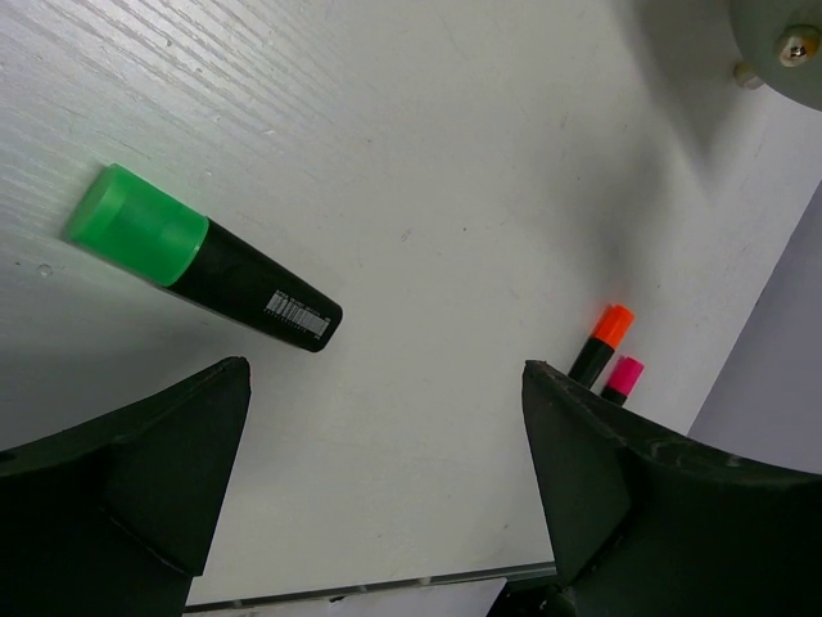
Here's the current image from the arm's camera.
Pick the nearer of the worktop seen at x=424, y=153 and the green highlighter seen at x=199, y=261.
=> Going with the green highlighter.
